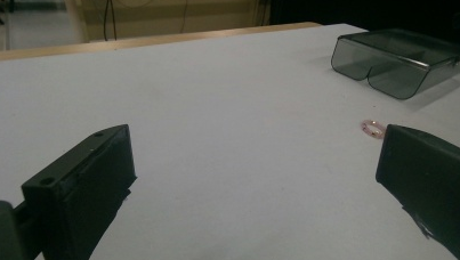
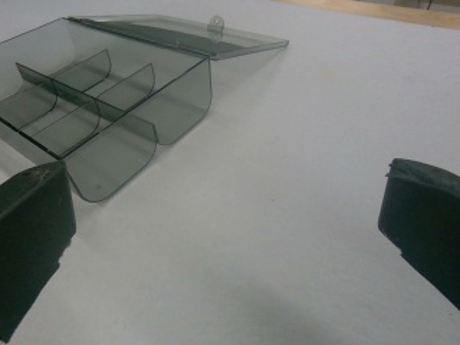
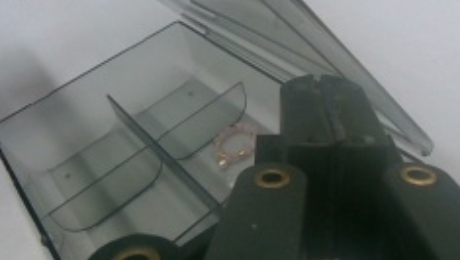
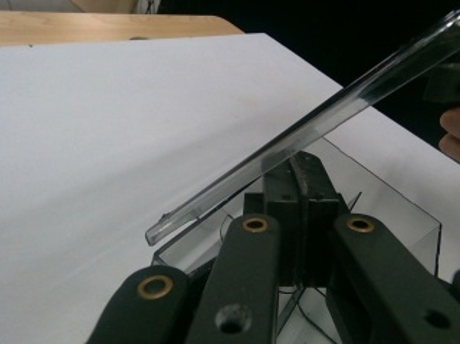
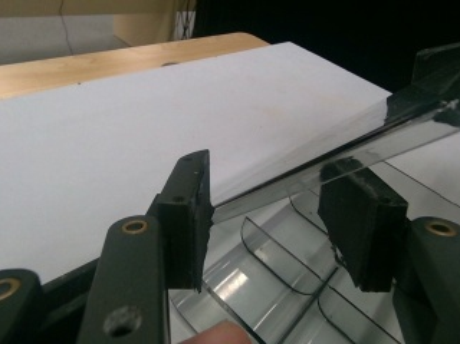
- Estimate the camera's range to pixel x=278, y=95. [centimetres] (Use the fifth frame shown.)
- 39.8cm
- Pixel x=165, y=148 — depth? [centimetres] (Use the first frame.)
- 19.7cm
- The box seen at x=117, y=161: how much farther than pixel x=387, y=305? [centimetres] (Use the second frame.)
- 3.9cm
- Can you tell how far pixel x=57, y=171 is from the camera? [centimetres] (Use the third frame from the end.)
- 26.8cm
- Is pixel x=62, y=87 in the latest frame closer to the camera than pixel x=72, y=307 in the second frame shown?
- no
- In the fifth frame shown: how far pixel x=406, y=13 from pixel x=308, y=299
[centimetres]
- 81.1cm
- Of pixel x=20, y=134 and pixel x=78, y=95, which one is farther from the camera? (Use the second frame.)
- pixel x=78, y=95
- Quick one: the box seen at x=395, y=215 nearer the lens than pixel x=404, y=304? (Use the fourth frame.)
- no
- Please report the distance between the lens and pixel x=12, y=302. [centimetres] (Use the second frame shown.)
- 5.3cm
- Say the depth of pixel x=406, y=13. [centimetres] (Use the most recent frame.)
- 74.0cm
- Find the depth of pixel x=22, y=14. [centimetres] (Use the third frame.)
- 43.8cm
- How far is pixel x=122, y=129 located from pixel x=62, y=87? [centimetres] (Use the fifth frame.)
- 8.6cm
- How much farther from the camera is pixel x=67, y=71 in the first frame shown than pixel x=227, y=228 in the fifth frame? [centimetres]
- 6.8cm
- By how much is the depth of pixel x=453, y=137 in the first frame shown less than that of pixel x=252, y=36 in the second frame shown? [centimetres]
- 7.8cm
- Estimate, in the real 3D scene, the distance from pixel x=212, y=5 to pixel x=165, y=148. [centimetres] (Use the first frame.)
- 166.0cm
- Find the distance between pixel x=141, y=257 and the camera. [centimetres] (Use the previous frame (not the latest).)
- 17.7cm
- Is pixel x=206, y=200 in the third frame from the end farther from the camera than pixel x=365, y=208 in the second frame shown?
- yes
